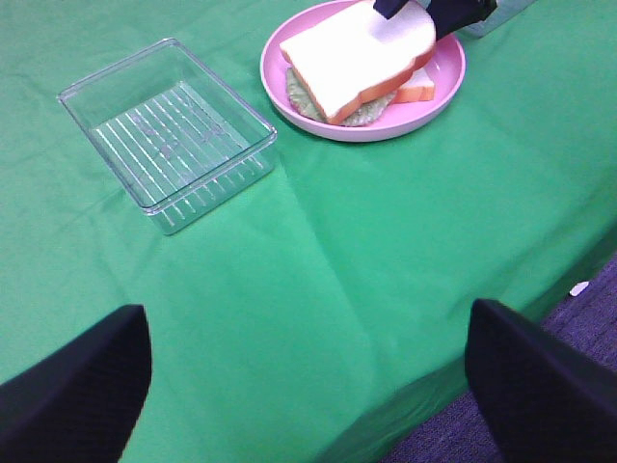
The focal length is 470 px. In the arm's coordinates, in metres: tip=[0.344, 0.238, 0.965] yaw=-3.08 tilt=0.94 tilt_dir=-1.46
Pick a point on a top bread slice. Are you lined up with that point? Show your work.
Top bread slice: at (359, 55)
Where the gripper would land if lowered straight down: (322, 451)
Error right in the image ≈ 0.041 m
Error up in the image ≈ 0.334 m
Image right, in the arm's axes = (cos(yaw), sin(yaw)) = (cos(-3.08), sin(-3.08)) = (-0.998, -0.062)
Image up, in the arm's axes = (-sin(yaw), cos(yaw)) = (0.062, -0.998)
Move = error right × image right + error up × image up = 0.041 × (-0.998, -0.062) + 0.334 × (0.062, -0.998) = (-0.020, -0.336) m
Target = tip + move = (0.344, 0.238) + (-0.020, -0.336) = (0.324, -0.098) m
Length of the move = √((-0.020)² + (-0.336)²) = 0.337 m
Lined up (within 0.02 m)? 0.337 ≥ 0.02, so no
